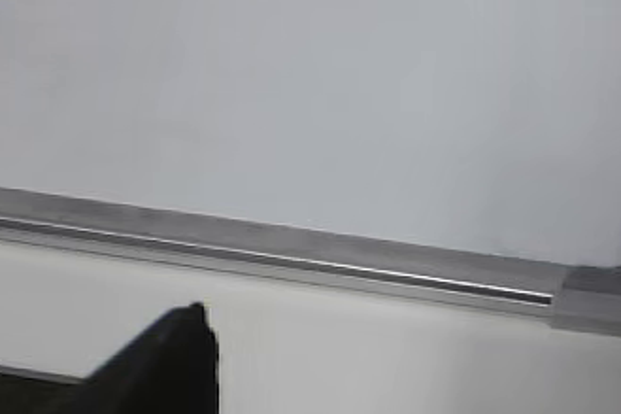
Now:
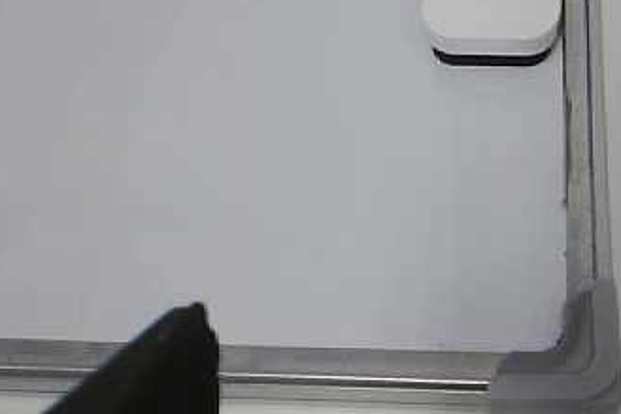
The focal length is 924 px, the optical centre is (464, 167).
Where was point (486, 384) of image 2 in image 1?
[549, 297]
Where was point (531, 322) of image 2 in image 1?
[603, 234]
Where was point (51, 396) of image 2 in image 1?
[105, 259]
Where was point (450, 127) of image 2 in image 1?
[533, 15]
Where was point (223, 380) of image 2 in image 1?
[278, 263]
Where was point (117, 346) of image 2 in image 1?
[173, 216]
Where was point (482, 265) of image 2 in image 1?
[555, 170]
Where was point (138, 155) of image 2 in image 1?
[202, 16]
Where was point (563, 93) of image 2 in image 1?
out of view
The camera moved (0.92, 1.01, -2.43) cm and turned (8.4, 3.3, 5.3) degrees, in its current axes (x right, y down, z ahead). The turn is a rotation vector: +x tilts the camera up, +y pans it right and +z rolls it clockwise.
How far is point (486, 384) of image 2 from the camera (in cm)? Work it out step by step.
In image 1: (549, 297)
Lens distortion: small
Without the rotation = (549, 297) rotated by (-8.4, -3.3, -5.3) degrees = (516, 432)
Shift in y = 432 − 384 = 48 px
Pixels from centre = 432 − 167 = 265 px
Depth = (focal length × move down − pixels from centre × move ahead) ÷ shift = (924 × 1.01 − 265 × (-2.43)) ÷ 48 = (933.24 − (-643.95)) ÷ 48 = 1577.19 ÷ 48 = 32.9 cm
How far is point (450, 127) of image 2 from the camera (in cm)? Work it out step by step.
In image 1: (533, 15)
Lens distortion: small
Without the rotation = (533, 15) rotated by (-8.4, -3.3, -5.3) degrees = (471, 149)
Shift in y = 149 − 127 = 22 px
Pixels from centre = 149 − 167 = -18 px
Depth = (focal length × move down − pixels from centre × move ahead) ÷ shift = (924 × 1.01 − (-18) × (-2.43)) ÷ 22 = (933.24 − 43.74) ÷ 22 = 889.5 ÷ 22 = 40.4 cm
